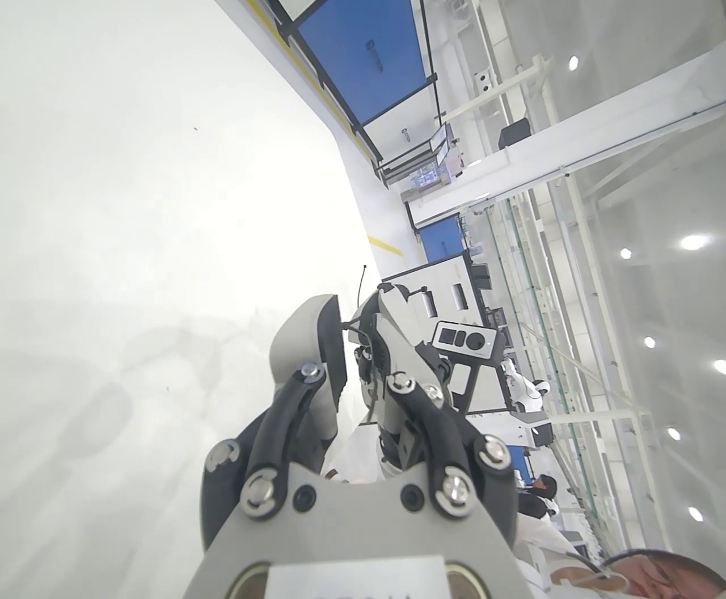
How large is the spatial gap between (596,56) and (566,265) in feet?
8.396

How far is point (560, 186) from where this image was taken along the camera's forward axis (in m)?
3.760

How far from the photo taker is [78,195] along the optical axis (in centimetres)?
14.6

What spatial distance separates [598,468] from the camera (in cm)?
387.7

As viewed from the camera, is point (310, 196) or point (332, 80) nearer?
point (310, 196)

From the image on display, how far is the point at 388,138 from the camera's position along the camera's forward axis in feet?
9.661

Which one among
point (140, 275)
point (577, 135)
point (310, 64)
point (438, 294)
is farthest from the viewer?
point (577, 135)

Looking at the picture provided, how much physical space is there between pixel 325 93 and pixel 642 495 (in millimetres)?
6370

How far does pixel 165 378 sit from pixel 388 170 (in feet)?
12.478

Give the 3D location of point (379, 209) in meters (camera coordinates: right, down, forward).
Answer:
(0.235, -1.211, 2.894)

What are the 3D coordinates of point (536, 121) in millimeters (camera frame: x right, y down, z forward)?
(2590, -2852, 3675)

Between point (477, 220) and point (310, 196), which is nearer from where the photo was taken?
point (310, 196)

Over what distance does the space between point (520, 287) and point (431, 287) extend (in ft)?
13.178

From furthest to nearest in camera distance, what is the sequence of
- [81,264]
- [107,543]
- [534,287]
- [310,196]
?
1. [534,287]
2. [310,196]
3. [81,264]
4. [107,543]

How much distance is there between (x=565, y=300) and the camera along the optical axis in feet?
13.570

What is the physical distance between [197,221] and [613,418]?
5388mm

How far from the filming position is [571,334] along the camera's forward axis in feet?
13.617

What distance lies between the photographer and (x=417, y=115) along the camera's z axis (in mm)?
2742

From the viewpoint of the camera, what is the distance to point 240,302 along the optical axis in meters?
0.234

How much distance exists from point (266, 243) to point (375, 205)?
2.742 m

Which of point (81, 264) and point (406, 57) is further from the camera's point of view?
point (406, 57)

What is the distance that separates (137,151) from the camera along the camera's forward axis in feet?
0.603

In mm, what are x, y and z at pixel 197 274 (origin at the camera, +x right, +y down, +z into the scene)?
(-129, -33, 203)
